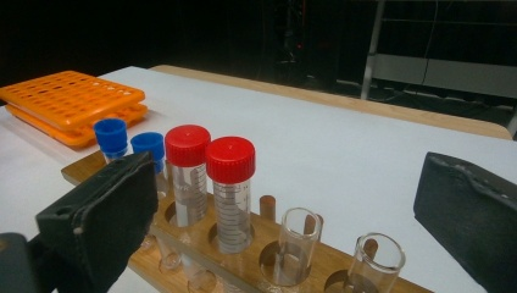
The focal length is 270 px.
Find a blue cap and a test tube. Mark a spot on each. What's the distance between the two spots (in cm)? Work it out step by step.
Blue cap: pixel (148, 142), depth ≈ 13.6 cm
Test tube: pixel (110, 131), depth ≈ 14.7 cm
Gap in the image plane ≈ 2.7 cm
Depth gap = 14.7 - 13.6 = 1.1 cm
Distance = sqrt(gap in the image plane^2 + depth gap^2) = sqrt(2.7^2 + 1.1^2) = 2.9 cm
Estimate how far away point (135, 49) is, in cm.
140.7
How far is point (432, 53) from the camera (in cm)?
165.5
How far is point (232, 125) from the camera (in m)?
0.40
